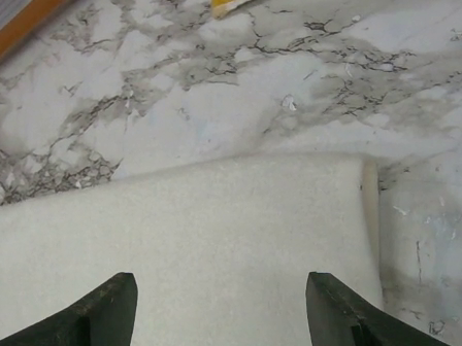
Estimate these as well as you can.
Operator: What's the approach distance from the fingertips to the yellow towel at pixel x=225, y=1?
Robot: Approximately 223mm.
